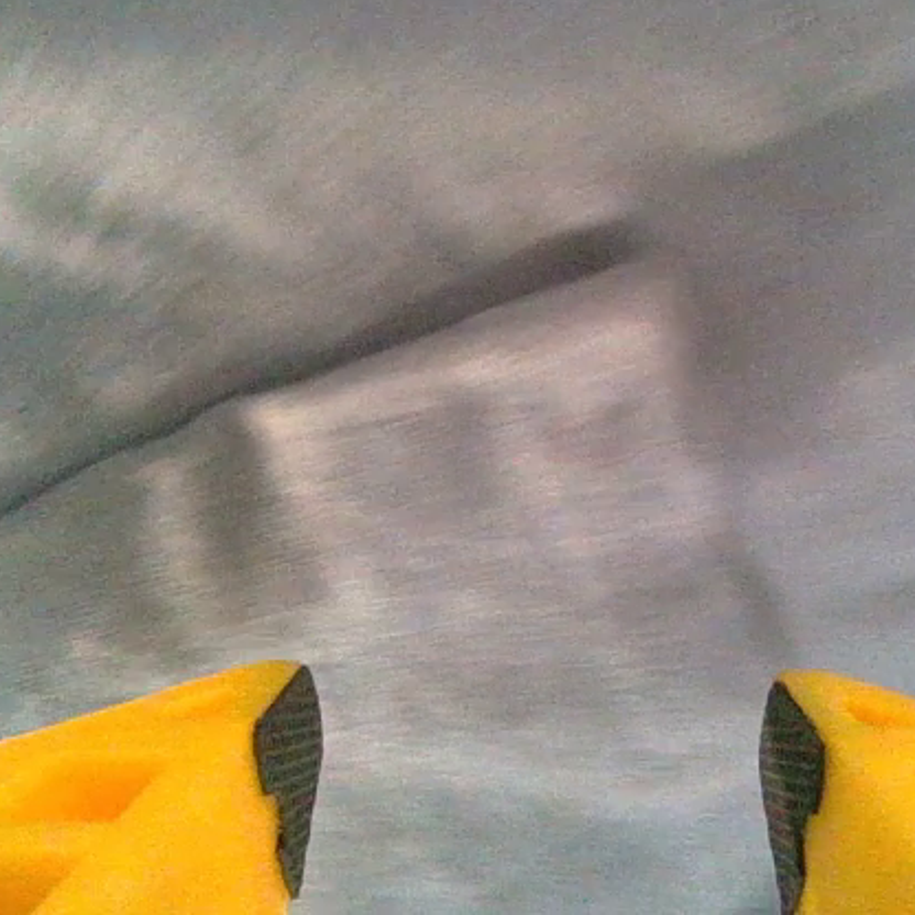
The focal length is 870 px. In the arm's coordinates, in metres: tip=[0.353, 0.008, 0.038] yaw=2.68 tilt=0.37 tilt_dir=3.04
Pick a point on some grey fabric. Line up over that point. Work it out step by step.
Grey fabric: at (588, 509)
Spot straight below the gripper: (471, 585)
Error right in the image ≈ 0.017 m
Error up in the image ≈ 0.008 m
Image right, in the arm's axes = (cos(yaw), sin(yaw)) = (cos(2.68), sin(2.68)) = (-0.895, 0.445)
Image up, in the arm's axes = (-sin(yaw), cos(yaw)) = (-0.445, -0.895)
Move = error right * image right + error up * image up = 0.017 * (-0.895, 0.445) + 0.008 * (-0.445, -0.895) = (-0.019, 0.000) m
Goal = tip + move = (0.353, 0.008) + (-0.019, 0.000) = (0.334, 0.008) m
Distance to move = sqrt((-0.019)^2 + 0.000^2) = 0.019 m
Already lined up (within 0.02 m)? 0.019 < 0.02, so yes
